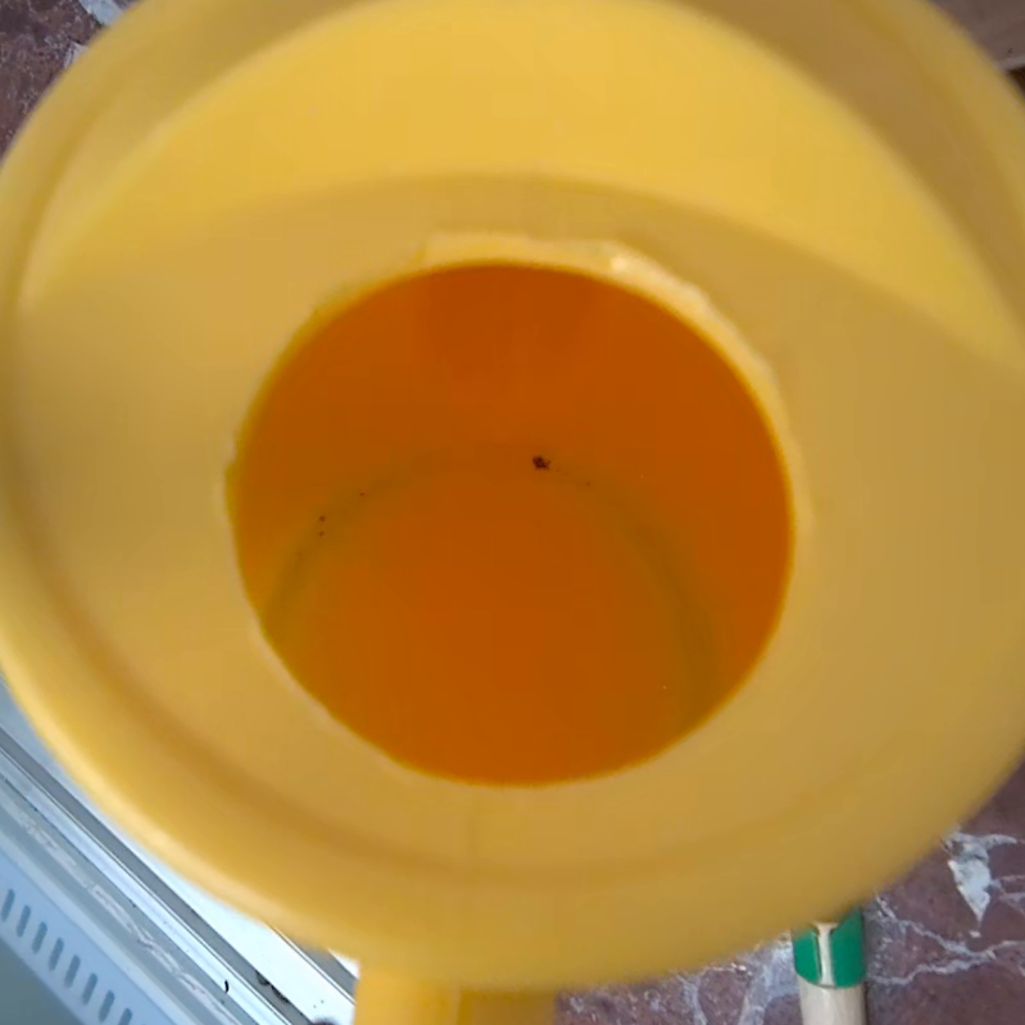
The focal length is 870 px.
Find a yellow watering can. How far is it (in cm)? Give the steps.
Pixel: (481, 159)
Edges: (31, 118), (884, 884)
Size in pixels = √((884 - 31)² + (884 - 118)²) = 1146 px
Physical size ≈ 8.6 cm
Distance = focal length × physical size / size in pixels = 870 × 8.6 / 1146 = 6.5 cm
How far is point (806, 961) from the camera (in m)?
0.25
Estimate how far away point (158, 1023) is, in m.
0.38
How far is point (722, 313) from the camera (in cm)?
6.6
